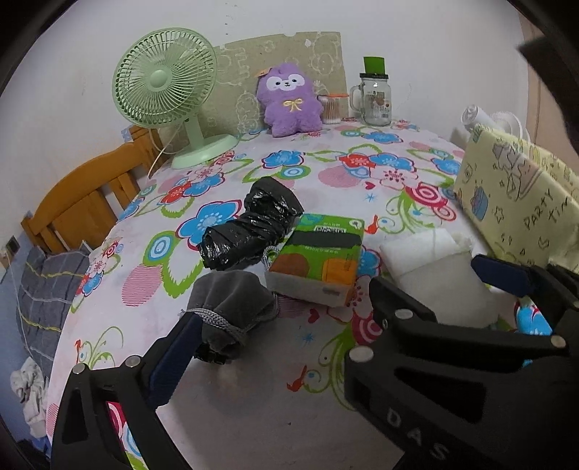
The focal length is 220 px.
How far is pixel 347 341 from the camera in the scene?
130 mm

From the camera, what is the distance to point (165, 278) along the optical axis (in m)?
0.195

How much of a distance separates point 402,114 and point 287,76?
40.8 centimetres

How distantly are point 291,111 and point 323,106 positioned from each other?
0.114 meters

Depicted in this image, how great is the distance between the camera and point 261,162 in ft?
1.187

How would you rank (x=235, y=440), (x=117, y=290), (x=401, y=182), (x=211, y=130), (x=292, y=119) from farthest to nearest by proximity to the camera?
(x=211, y=130) → (x=292, y=119) → (x=401, y=182) → (x=117, y=290) → (x=235, y=440)

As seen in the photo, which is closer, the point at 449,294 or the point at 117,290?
the point at 449,294

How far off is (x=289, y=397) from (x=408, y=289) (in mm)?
99

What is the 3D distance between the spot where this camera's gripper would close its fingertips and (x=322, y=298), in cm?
2.2

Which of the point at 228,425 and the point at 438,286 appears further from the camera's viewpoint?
the point at 438,286

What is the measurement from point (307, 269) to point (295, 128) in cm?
43.8

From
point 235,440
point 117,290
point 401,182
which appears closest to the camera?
point 235,440

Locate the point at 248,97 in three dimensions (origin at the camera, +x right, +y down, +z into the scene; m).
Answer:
(-0.122, -0.433, 0.504)

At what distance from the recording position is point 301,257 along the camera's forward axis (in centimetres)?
14.5

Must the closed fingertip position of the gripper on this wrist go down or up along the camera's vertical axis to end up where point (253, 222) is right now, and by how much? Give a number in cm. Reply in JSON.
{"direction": "up", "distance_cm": 6.1}

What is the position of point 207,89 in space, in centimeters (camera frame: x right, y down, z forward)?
(-16.6, -32.0, 32.6)

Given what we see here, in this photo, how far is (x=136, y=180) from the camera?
58.5 cm

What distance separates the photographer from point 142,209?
0.324m

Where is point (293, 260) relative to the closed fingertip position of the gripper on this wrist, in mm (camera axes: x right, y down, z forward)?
(1, -30, 14)

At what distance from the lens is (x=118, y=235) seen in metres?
0.280

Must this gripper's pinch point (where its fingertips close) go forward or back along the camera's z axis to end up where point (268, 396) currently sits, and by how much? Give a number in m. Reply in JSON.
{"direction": "back", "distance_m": 0.019}

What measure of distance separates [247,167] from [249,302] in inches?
11.51

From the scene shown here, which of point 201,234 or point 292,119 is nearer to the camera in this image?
point 201,234

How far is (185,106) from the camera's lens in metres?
0.329

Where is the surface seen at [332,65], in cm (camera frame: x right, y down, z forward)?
(11.5, -53.4, 45.9)

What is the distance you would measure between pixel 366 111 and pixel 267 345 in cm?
55.9

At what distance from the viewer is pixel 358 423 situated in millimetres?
92
